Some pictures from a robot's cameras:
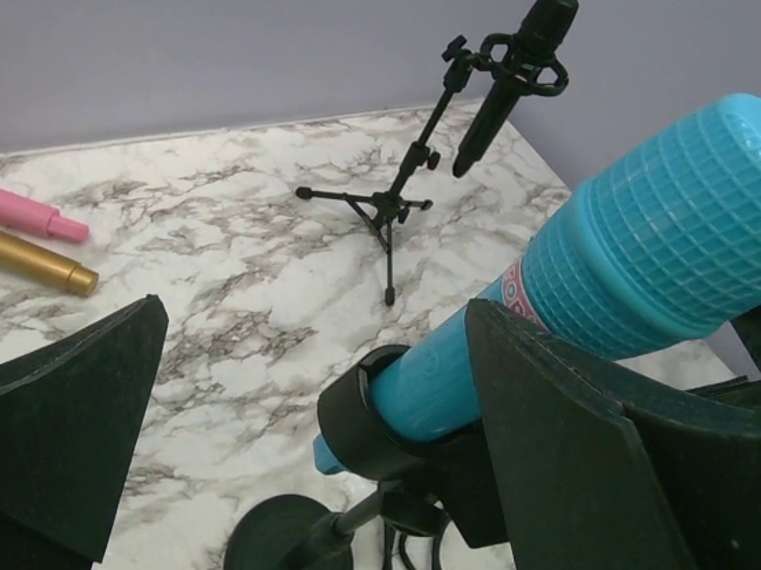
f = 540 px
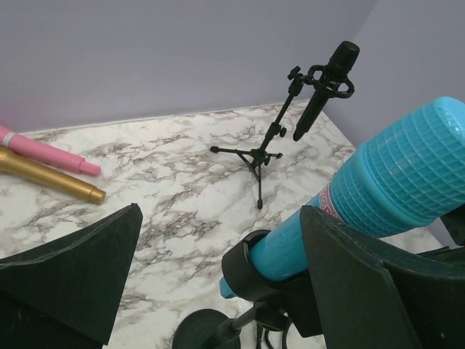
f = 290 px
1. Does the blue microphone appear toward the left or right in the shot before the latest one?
right
